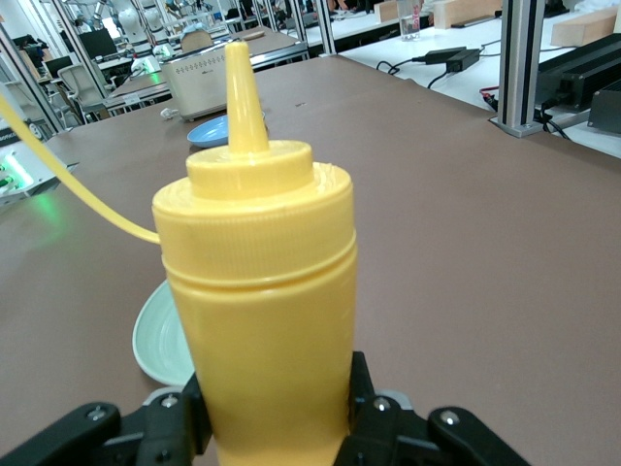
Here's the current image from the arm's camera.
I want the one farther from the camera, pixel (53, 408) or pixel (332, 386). The more distant is pixel (53, 408).
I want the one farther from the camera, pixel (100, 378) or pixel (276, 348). The more distant is pixel (100, 378).
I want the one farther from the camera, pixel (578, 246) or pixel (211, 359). The more distant is pixel (578, 246).
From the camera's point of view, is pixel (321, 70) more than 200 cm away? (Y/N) N
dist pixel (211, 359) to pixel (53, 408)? 34.1 cm or so.
